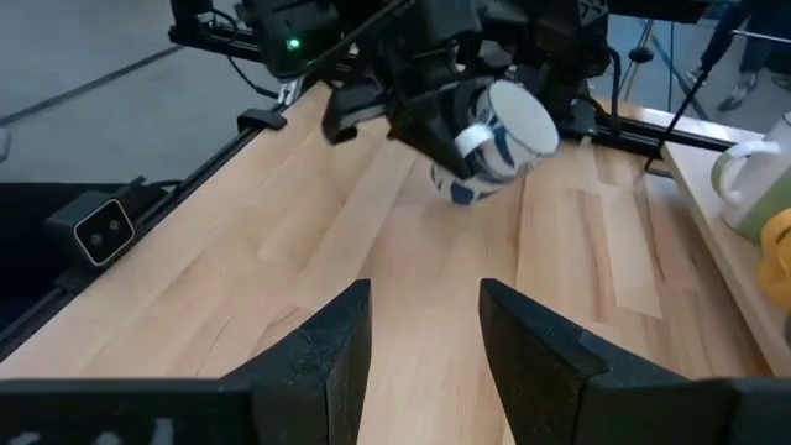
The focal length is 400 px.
The forward distance from the fingertips along the tool axis to the handle @ [750, 147] is 25.9 cm.
Horizontally, the handle @ [750, 147] is offset from the gripper to the right.
The mug @ [509, 140] lies ahead of the gripper tips, along the gripper axis, by 23.8 cm.
The vertical component of the mug @ [509, 140]'s offset from the gripper axis, in the wrist image, is 0.5 cm up.
